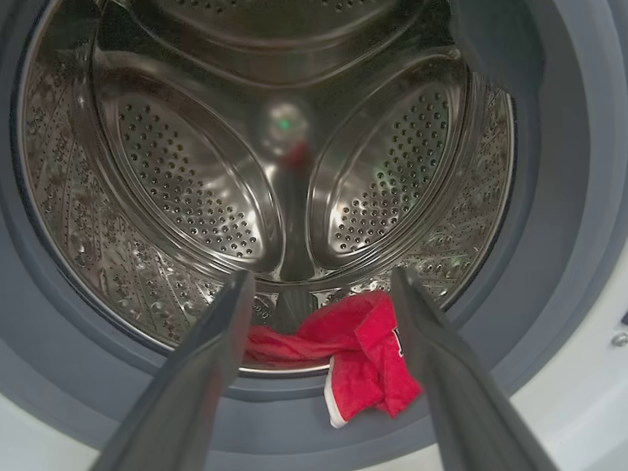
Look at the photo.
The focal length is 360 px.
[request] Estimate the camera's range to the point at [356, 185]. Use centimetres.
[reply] 51.6 centimetres.
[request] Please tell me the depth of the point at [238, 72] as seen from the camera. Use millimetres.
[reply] 452 millimetres.
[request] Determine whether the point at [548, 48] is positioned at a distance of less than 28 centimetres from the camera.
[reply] Yes.
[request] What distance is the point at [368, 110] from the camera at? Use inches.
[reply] 18.5 inches.
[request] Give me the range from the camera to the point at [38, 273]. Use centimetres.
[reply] 21.6 centimetres.
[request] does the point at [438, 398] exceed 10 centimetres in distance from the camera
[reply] No.
